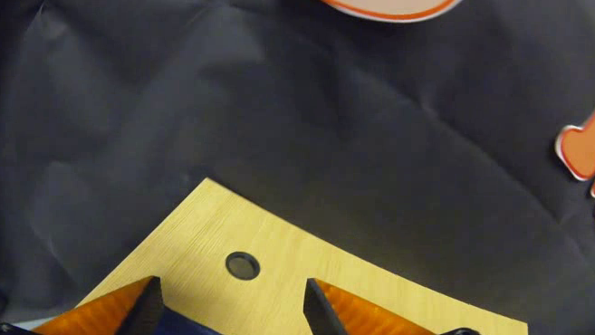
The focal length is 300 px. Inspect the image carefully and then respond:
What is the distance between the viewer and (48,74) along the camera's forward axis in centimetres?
31.2

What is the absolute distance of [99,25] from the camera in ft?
0.976

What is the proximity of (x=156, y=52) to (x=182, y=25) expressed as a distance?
0.206ft

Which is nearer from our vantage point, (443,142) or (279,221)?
(443,142)

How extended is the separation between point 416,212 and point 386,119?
0.186 metres

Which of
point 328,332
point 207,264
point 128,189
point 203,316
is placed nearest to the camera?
point 328,332

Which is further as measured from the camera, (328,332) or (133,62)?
(133,62)

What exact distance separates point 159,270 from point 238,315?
0.424 ft

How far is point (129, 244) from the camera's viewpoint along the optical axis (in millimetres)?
570

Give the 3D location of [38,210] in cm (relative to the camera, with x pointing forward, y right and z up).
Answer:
(43.9, -55.5, -11.2)

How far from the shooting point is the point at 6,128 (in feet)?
0.994

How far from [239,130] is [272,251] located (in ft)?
0.758

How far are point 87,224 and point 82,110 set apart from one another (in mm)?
304

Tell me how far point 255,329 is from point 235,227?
0.649ft

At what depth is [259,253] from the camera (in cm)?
44.9

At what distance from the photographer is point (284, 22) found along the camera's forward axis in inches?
12.65

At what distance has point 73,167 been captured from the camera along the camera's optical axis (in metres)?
0.442

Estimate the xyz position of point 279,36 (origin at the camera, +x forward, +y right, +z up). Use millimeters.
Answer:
(336, -16, 189)

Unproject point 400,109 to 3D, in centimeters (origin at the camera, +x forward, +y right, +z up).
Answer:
(34.2, 13.2, 8.1)

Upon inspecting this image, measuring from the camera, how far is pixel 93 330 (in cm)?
7.5

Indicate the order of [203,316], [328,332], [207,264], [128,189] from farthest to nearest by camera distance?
[128,189] > [207,264] > [203,316] > [328,332]

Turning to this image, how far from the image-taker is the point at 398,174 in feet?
1.321

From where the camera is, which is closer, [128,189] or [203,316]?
[203,316]
